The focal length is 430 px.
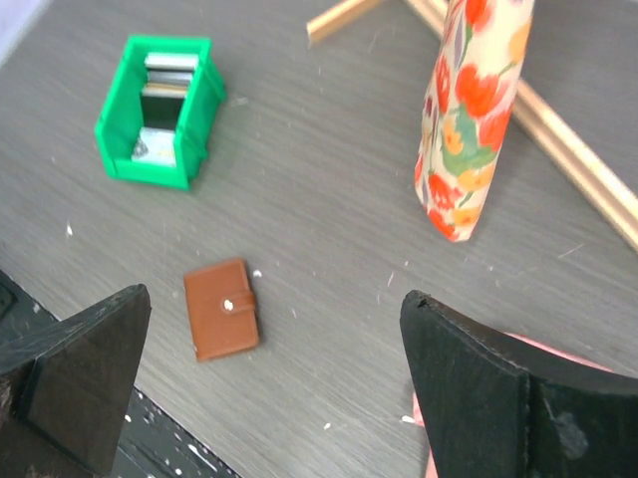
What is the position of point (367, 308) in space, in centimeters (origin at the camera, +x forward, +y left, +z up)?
(48.0, -5.2, -7.6)

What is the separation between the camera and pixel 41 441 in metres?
0.078

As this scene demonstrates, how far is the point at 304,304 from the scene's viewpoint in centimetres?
49.1

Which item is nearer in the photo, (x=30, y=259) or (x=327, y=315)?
(x=327, y=315)

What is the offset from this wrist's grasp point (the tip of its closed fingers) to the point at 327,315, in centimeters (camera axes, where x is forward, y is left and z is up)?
(33.6, -2.5, -6.5)

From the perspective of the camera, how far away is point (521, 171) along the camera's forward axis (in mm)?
500

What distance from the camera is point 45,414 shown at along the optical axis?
8.0 cm

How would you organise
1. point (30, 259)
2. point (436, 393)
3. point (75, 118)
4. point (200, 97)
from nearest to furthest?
point (436, 393) → point (200, 97) → point (30, 259) → point (75, 118)

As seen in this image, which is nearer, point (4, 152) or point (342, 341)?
point (342, 341)

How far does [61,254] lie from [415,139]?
1.592 ft

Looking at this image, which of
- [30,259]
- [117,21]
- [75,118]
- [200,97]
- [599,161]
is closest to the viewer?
[599,161]

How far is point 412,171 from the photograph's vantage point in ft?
1.701

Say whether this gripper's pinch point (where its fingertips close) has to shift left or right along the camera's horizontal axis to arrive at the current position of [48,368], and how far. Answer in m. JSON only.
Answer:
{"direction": "left", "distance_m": 0.038}

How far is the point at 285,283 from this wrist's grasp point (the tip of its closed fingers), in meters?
0.355

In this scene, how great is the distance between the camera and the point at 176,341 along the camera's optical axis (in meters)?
0.500

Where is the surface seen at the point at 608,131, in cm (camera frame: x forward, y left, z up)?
(50.2, -31.8, 11.8)

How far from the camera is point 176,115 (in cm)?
55.4

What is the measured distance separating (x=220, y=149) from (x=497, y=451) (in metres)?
0.530

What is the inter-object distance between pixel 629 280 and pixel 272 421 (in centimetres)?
39.1

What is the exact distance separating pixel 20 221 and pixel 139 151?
0.683 ft

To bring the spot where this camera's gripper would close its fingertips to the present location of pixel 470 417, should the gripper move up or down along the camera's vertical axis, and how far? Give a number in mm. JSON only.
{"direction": "down", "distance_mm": 20}

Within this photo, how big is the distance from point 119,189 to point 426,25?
462mm

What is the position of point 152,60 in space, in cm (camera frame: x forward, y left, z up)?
(55.4, 22.1, 23.7)

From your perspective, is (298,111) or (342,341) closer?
(342,341)

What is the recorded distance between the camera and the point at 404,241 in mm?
496

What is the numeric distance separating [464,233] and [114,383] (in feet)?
1.102

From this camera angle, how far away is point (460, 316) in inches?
4.69
